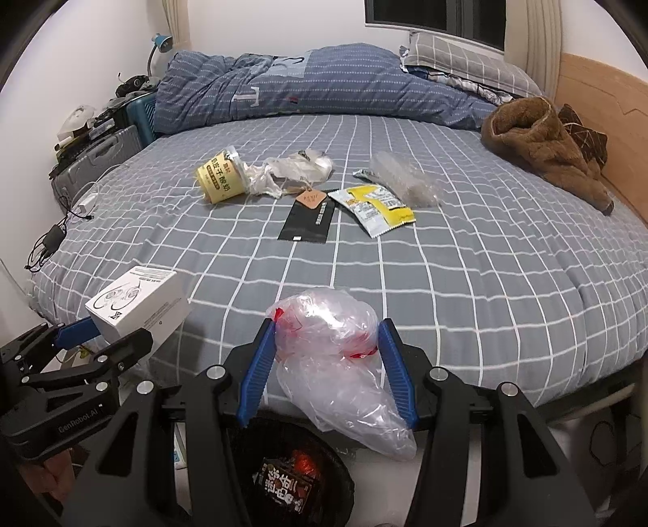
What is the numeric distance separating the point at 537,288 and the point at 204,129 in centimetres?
117.6

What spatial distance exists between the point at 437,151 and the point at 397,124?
0.937 feet

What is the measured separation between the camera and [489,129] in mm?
555

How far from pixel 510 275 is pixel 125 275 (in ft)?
1.338

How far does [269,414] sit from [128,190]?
0.635 metres

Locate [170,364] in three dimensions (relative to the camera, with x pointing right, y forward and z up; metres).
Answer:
(-0.163, 0.203, -0.103)

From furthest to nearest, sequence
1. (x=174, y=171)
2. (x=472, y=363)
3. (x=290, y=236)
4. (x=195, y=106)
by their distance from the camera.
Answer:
(x=195, y=106) → (x=174, y=171) → (x=290, y=236) → (x=472, y=363)

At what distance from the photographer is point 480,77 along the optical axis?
0.658 meters

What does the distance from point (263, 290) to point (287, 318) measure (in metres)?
0.140

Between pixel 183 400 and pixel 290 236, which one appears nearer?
pixel 183 400

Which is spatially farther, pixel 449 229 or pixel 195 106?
pixel 195 106

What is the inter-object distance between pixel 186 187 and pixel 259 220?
9.17 inches

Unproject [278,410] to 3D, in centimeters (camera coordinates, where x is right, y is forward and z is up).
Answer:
(-4.8, 19.9, -13.5)

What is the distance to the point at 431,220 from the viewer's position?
321 mm

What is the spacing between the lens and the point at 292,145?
1.892ft

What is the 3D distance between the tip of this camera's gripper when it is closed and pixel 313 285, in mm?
112

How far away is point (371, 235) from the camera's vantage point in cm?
29.8

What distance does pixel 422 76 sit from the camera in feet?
2.390

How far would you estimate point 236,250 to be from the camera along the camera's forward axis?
292 millimetres

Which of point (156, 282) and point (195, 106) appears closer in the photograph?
point (156, 282)

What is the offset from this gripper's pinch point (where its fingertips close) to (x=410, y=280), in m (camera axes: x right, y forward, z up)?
(0.079, 0.109, 0.021)

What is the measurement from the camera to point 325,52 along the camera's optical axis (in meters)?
0.749

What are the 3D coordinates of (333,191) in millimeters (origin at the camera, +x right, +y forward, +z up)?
(6, 370, 112)

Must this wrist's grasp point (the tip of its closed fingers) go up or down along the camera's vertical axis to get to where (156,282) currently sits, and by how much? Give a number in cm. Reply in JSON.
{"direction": "up", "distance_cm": 2.3}

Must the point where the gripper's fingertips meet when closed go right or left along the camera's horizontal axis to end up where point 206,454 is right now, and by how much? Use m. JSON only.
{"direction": "left", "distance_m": 0.030}

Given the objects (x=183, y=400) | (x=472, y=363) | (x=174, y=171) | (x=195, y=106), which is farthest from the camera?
(x=195, y=106)

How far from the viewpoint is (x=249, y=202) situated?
14.51 inches
